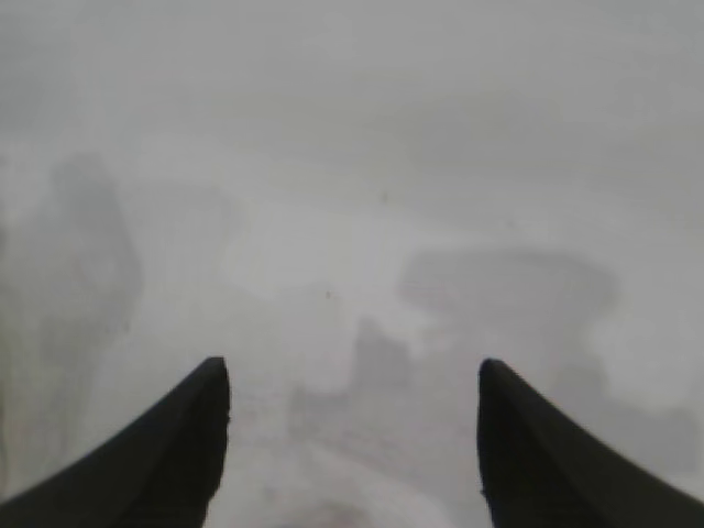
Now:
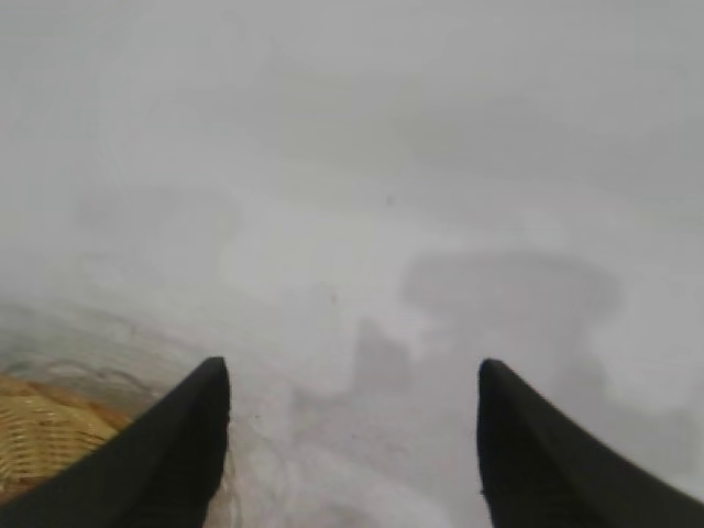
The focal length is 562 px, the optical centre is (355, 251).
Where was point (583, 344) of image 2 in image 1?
[581, 343]
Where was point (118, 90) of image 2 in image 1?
[115, 88]
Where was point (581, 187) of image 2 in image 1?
[579, 186]
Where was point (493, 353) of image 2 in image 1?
[492, 353]
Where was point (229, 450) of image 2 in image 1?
[229, 449]
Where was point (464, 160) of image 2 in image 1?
[463, 158]
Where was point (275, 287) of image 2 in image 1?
[274, 286]
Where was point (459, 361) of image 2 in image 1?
[457, 359]
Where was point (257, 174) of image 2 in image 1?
[256, 172]
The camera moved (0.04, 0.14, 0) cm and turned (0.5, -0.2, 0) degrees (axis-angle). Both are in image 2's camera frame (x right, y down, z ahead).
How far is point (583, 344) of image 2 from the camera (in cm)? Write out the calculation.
Match in image 1: (581, 343)
Lens distortion: small
Without the rotation = (581, 343) rotated by (-0.5, 0.2, 0) degrees = (584, 348)
Shift in y = 348 - 344 = 4 px, too small to triangulate
Depth ~ 21.6 cm
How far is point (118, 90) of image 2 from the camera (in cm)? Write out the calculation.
Match in image 1: (115, 88)
Lens distortion: small
Without the rotation = (115, 88) rotated by (-0.5, 0.2, 0) degrees = (118, 94)
Shift in y = 94 - 90 = 4 px, too small to triangulate
Depth ~ 29.7 cm
